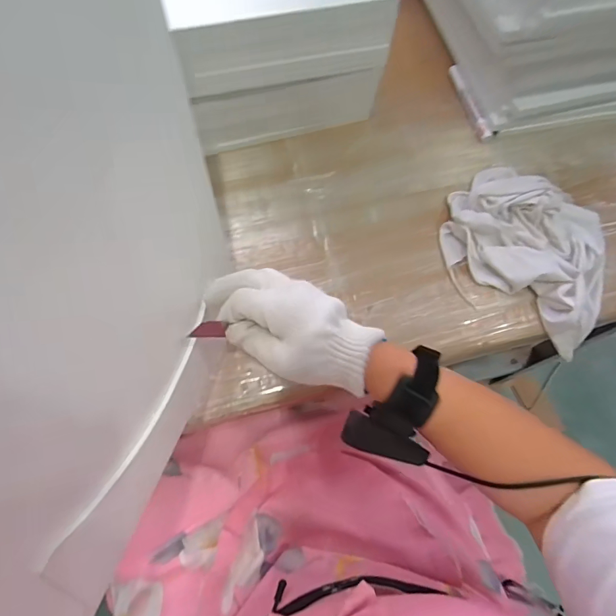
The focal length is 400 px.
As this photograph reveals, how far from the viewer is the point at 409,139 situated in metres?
0.547

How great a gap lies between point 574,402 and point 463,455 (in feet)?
3.796

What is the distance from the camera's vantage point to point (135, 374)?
1.022ft

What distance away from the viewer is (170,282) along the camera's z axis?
340 millimetres

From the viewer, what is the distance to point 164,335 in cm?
33.3

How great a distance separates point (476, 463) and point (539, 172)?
1.374ft

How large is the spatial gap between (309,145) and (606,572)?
0.529 metres

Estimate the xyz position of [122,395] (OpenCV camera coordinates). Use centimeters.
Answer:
(-13.7, 6.5, 29.9)

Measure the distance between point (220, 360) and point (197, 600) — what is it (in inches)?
8.93

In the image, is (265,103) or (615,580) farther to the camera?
(265,103)

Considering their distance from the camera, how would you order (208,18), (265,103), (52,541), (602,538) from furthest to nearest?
(265,103), (208,18), (602,538), (52,541)

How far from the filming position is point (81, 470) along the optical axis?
23.9 centimetres

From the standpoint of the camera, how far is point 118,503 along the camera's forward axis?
0.888 ft

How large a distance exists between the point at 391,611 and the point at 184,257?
313 millimetres

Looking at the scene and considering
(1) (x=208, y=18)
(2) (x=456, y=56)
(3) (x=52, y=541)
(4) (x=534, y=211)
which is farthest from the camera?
(2) (x=456, y=56)

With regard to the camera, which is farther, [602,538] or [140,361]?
[140,361]

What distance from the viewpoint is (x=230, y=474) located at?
46.4cm

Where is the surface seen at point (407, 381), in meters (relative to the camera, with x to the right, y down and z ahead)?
(0.077, 0.057, 0.309)

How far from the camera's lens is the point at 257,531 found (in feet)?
1.465

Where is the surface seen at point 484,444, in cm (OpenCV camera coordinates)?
(14.3, 11.1, 32.5)

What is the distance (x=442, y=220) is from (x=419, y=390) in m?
0.277

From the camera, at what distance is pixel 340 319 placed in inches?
12.59

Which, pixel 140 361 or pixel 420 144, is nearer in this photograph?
pixel 140 361
